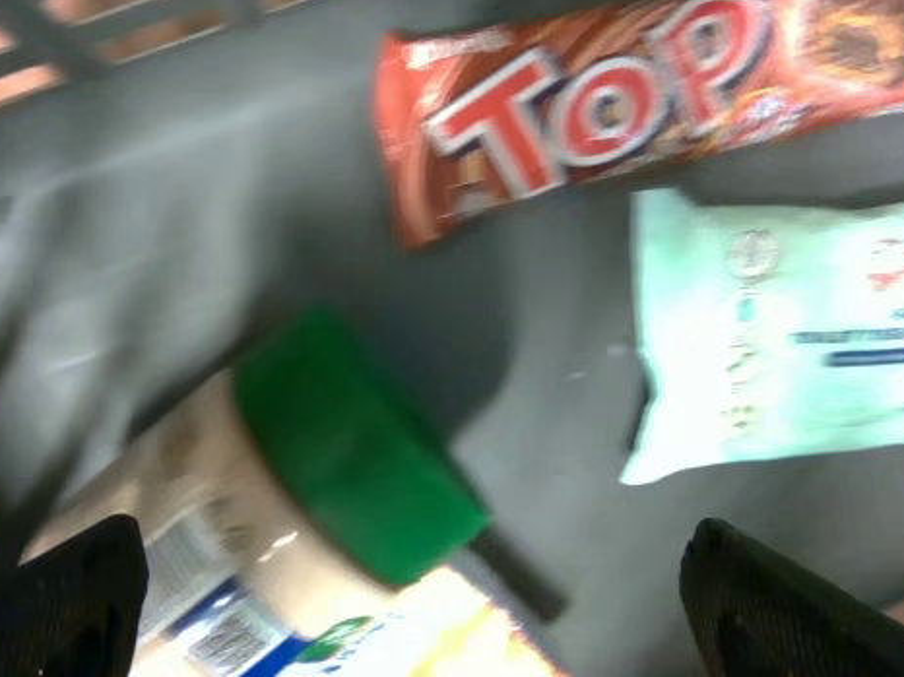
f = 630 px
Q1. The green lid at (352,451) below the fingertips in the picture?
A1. nope

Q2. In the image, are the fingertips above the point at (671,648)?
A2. yep

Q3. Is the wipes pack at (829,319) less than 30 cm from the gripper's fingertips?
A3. yep

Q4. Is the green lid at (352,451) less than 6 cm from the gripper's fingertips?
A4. yep

